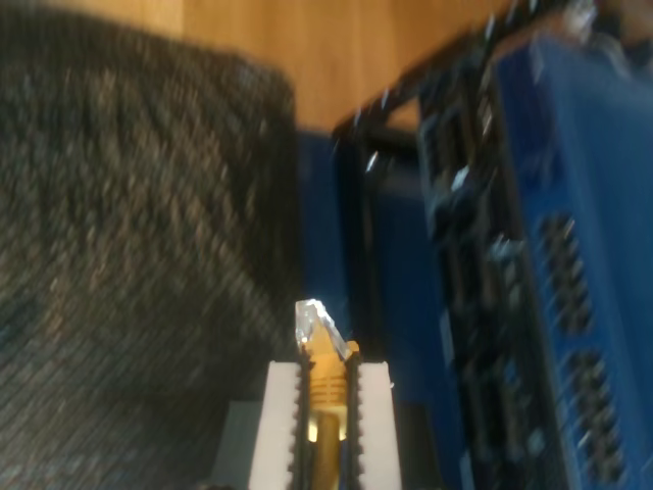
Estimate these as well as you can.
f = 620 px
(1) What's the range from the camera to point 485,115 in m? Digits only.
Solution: 0.483
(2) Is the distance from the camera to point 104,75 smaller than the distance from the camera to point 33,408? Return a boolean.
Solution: False
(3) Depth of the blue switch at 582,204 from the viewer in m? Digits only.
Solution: 0.424
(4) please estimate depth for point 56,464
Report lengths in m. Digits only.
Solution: 0.399
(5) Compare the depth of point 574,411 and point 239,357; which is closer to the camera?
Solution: point 574,411
